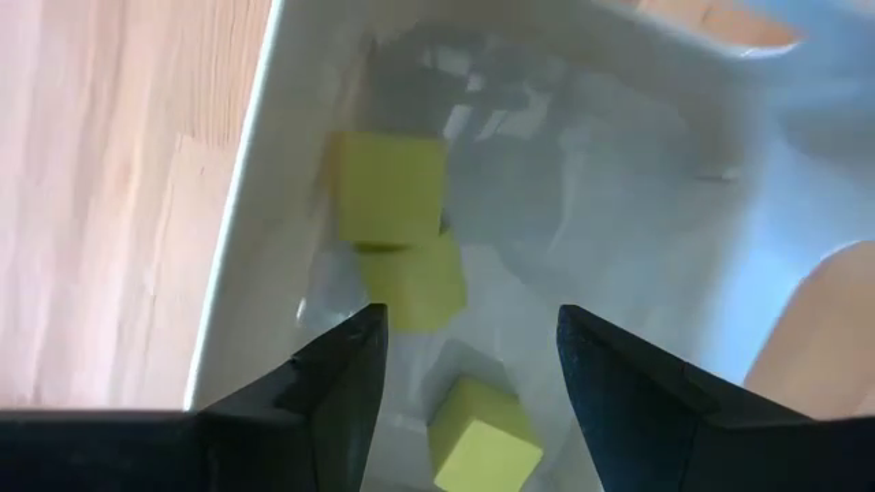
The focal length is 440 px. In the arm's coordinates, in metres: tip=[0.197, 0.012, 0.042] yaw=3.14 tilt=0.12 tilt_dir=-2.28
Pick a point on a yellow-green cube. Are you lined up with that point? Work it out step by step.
Yellow-green cube: pixel (414, 275)
Spot straight below the gripper: (462, 280)
Offset right in the picture ≈ -0.016 m
Offset up in the picture ≈ 0.003 m
Picture right, in the arm's axes = (cos(yaw), sin(yaw)) = (cos(3.14), sin(3.14)) = (-1.000, 0.002)
Picture up, in the arm's axes = (-sin(yaw), cos(yaw)) = (-0.002, -1.000)
Move = offset right × picture right + offset up × picture up = -0.016 × (-1.000, 0.002) + 0.003 × (-0.002, -1.000) = (0.016, -0.003) m
Goal = tip + move = (0.197, 0.012) + (0.016, -0.003) = (0.213, 0.009) m
Length of the move = √(0.016² + (-0.003)²) = 0.016 m
Lined up (within 0.02 m)? 0.016 < 0.02, so yes
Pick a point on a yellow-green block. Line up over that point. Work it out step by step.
Yellow-green block: pixel (487, 451)
Spot straight below the gripper: (462, 280)
Offset right in the picture ≈ 0.008 m
Offset up in the picture ≈ -0.062 m
Picture right, in the arm's axes = (cos(yaw), sin(yaw)) = (cos(3.14), sin(3.14)) = (-1.000, 0.002)
Picture up, in the arm's axes = (-sin(yaw), cos(yaw)) = (-0.002, -1.000)
Move = offset right × picture right + offset up × picture up = 0.008 × (-1.000, 0.002) + (-0.062) × (-0.002, -1.000) = (-0.008, 0.062) m
Goal = tip + move = (0.197, 0.012) + (-0.008, 0.062) = (0.189, 0.074) m
Length of the move = √((-0.008)² + 0.062²) = 0.063 m
Lined up before moving (within 0.02 m)? 0.063 ≥ 0.02, so no
